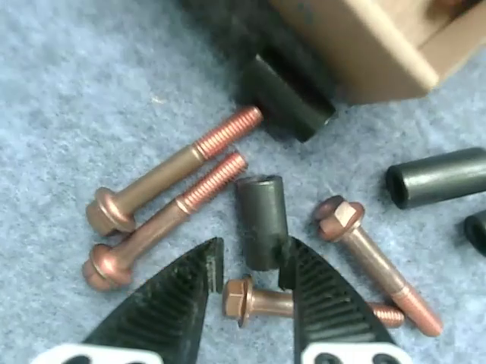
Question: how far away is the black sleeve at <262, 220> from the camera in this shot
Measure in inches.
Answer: 4.9

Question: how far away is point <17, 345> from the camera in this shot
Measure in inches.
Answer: 5.8

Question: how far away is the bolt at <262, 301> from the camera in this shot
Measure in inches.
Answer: 5.3

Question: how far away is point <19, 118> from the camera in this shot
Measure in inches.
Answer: 5.2

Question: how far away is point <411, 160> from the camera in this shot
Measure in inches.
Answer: 5.4

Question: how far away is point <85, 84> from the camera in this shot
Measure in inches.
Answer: 5.2

